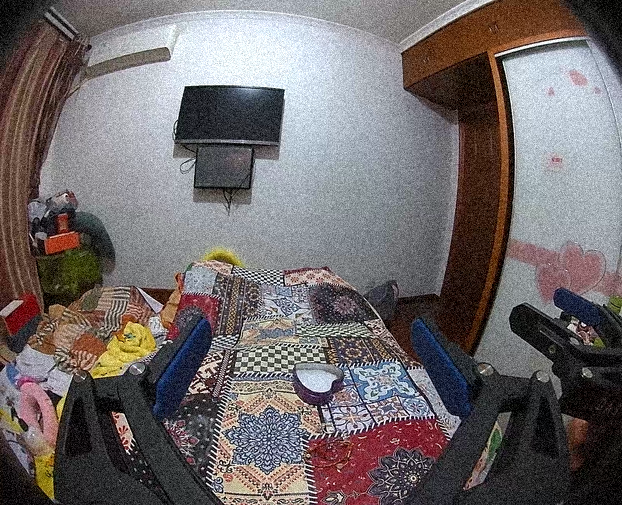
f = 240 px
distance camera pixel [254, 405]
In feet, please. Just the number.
1.2
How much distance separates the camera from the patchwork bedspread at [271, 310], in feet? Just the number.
2.7
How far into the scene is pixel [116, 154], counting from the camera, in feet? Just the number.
4.0
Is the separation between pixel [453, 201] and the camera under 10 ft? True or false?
true
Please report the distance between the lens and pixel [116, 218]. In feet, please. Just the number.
4.3
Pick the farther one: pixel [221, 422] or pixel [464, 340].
pixel [464, 340]
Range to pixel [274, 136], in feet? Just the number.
4.8
